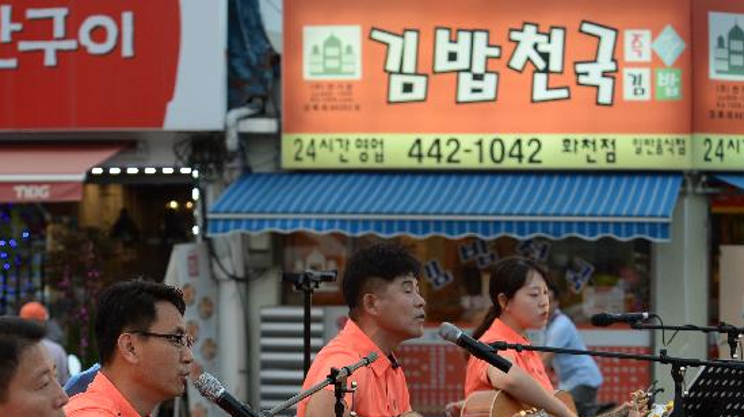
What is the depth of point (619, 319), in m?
6.918
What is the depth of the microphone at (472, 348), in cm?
610.2
